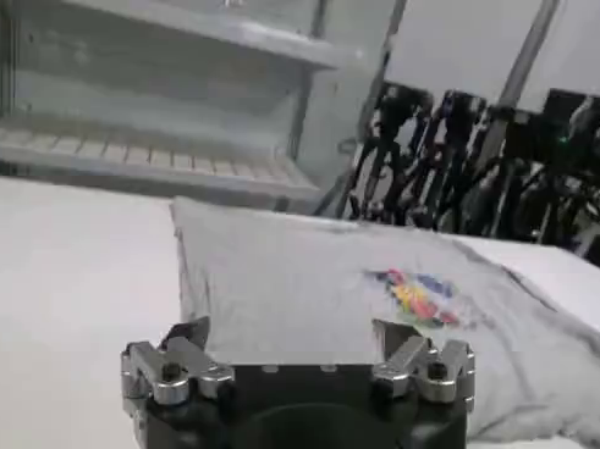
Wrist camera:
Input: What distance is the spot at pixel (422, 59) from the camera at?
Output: approx. 68.0 inches
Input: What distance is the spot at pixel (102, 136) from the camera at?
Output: approx. 43.7 inches
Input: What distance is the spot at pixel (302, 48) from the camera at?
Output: approx. 38.8 inches
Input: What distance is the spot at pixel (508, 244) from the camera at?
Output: approx. 36.0 inches
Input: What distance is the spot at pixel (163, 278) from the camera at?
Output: approx. 17.6 inches
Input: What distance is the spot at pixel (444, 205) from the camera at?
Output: approx. 62.8 inches
